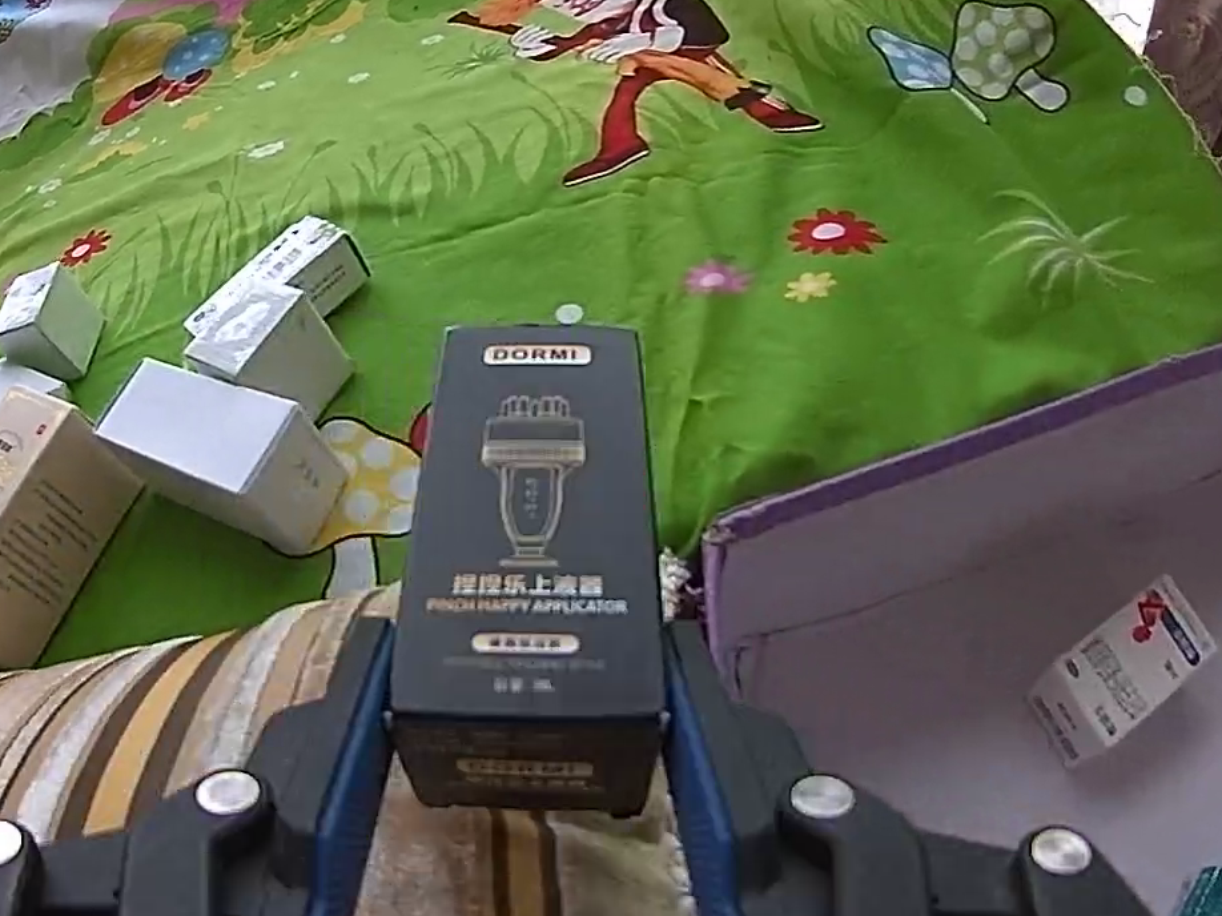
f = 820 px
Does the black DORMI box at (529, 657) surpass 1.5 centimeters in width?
Yes
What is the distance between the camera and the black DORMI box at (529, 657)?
107 millimeters
